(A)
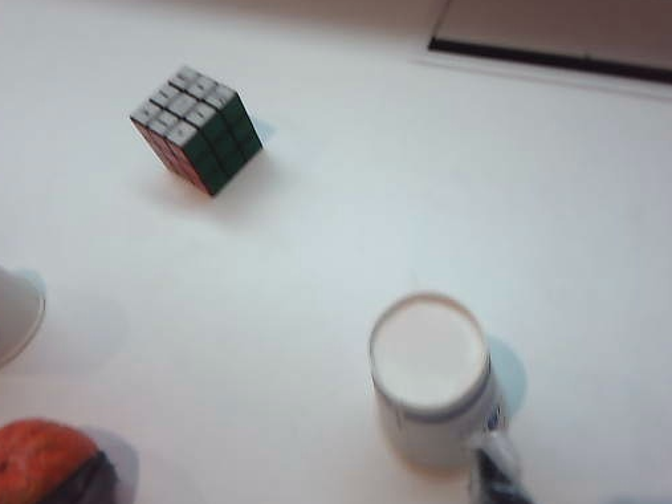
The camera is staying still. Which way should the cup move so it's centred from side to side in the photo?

left

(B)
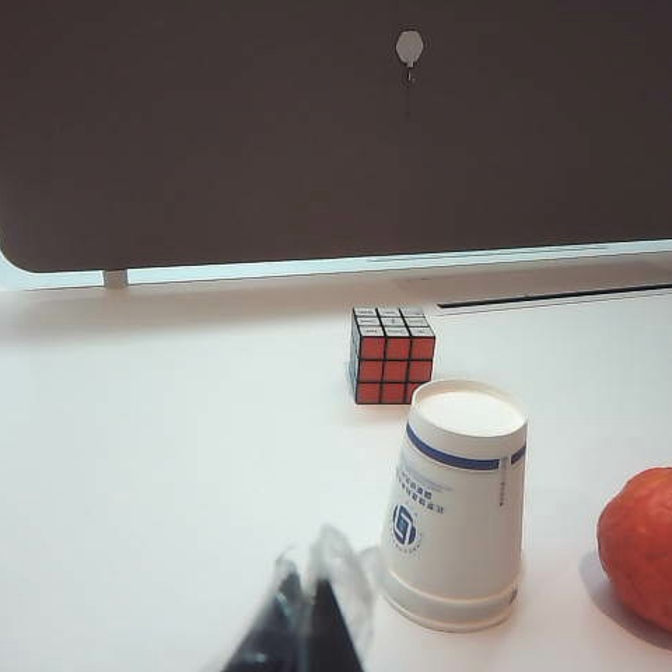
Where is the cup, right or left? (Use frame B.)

right

